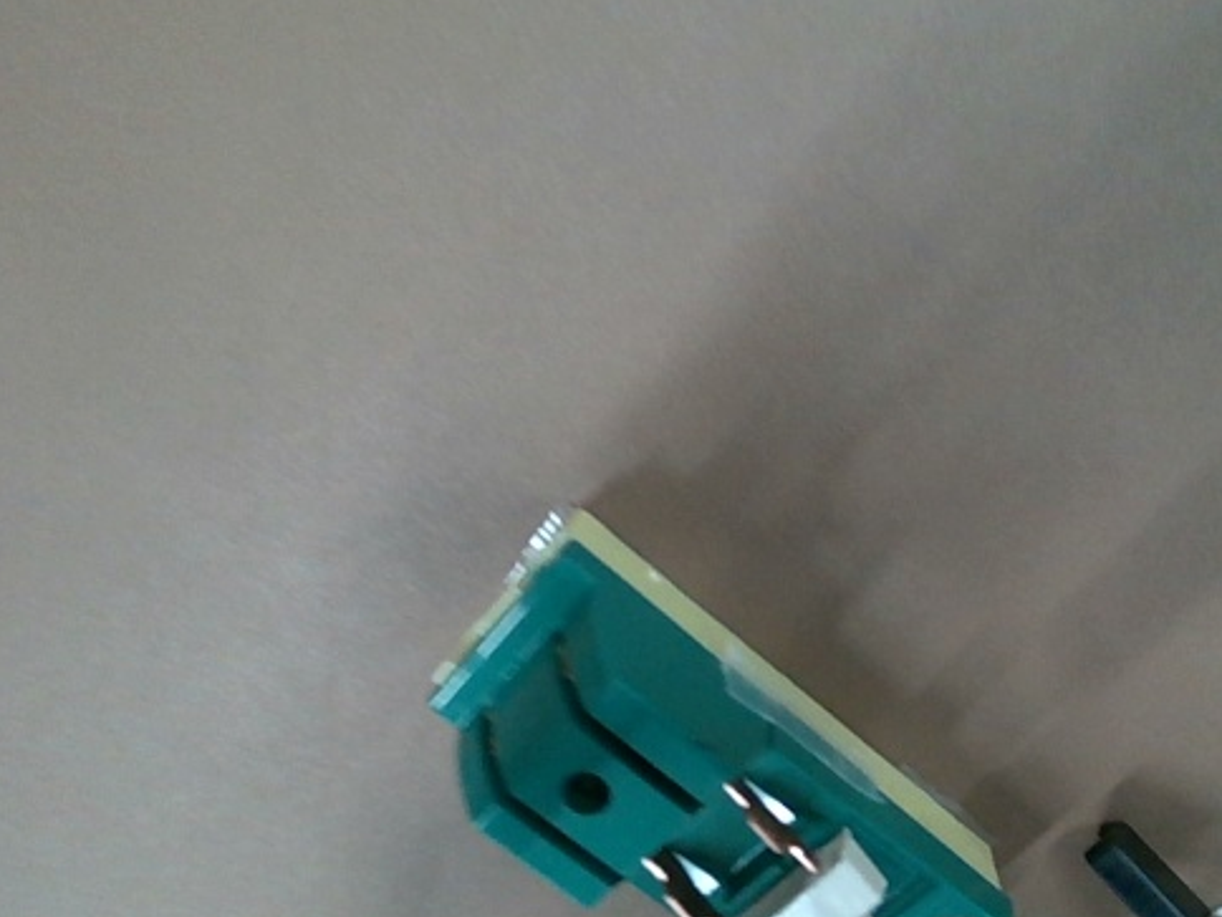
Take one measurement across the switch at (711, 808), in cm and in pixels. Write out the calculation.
True size ≈ 4.9 cm
Edges: (642, 892), (805, 696)
Apparent size = √((805 − 642)² + (892 − 696)²) = 255 px
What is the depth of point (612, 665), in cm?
16.1
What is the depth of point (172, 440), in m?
0.195
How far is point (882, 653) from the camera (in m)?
0.203
